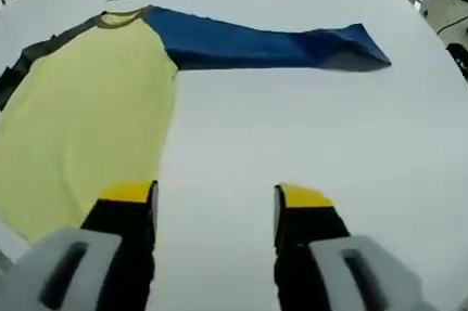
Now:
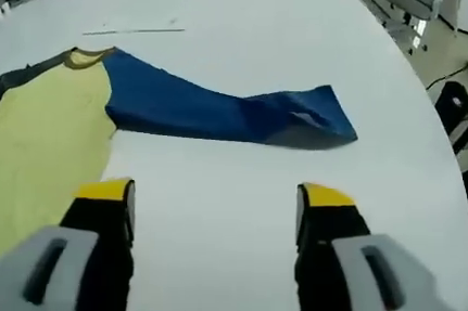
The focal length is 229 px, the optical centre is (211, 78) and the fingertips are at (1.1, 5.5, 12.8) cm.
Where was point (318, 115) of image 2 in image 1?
[358, 43]
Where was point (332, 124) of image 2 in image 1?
[370, 51]
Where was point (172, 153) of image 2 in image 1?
[241, 83]
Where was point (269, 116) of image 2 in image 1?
[319, 45]
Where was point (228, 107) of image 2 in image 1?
[283, 41]
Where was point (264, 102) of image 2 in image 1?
[311, 35]
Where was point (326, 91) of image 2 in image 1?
[358, 28]
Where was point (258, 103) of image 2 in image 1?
[307, 36]
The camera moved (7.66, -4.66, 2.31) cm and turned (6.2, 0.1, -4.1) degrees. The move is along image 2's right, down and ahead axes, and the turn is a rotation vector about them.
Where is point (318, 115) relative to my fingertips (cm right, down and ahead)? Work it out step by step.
In image 1: (358, 43)
Lens distortion: too large to triangulate
Estimated depth ≈ 22.7 cm
Right of the camera ≈ 11.6 cm
Down from the camera ≈ 4.0 cm
Offset = (right, down, depth) - fingertips = (11.6, 4.0, 22.7) - (1.1, 5.5, 12.8) = (10.5, -1.5, 9.9) cm
Between the fingers? no
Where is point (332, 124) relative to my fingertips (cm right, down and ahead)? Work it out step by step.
In image 1: (370, 51)
Lens distortion: too large to triangulate
Estimated depth ≈ 22.4 cm
Right of the camera ≈ 13.3 cm
Down from the camera ≈ 5.1 cm
Offset = (right, down, depth) - fingertips = (13.3, 5.1, 22.4) - (1.1, 5.5, 12.8) = (12.2, -0.4, 9.6) cm
Between the fingers? no
